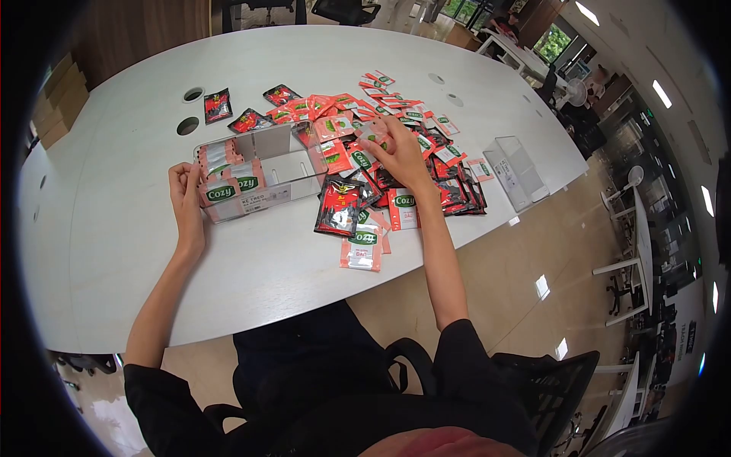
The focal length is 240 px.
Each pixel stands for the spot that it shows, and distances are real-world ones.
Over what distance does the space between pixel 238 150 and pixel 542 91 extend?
2647mm

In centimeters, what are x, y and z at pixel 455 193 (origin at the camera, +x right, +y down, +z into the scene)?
(16.3, -3.9, 47.2)

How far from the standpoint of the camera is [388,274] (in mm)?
379

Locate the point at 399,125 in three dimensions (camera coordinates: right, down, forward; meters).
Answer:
(0.038, -0.147, 0.378)

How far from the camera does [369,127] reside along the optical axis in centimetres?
39.1

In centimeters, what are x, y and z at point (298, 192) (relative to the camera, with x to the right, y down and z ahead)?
(-13.7, -3.4, 39.0)

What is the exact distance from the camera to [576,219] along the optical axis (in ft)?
6.28

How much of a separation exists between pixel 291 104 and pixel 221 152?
0.22 metres

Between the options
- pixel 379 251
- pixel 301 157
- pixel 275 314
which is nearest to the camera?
pixel 275 314

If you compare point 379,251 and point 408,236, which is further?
point 408,236

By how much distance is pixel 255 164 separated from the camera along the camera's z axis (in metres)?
0.32

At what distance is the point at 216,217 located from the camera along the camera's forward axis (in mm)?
307

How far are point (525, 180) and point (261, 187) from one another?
68.6 cm

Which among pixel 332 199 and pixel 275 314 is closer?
pixel 275 314

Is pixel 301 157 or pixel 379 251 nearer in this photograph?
pixel 379 251

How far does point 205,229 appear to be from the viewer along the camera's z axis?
300 millimetres

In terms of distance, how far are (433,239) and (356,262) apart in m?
0.13

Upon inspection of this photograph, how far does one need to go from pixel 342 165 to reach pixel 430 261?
23.1 cm

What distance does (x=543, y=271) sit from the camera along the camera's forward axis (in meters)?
1.51

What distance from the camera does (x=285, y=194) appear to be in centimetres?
34.6

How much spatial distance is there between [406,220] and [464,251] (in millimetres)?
953

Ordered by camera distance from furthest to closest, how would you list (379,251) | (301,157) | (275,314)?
1. (301,157)
2. (379,251)
3. (275,314)

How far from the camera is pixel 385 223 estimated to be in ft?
1.33
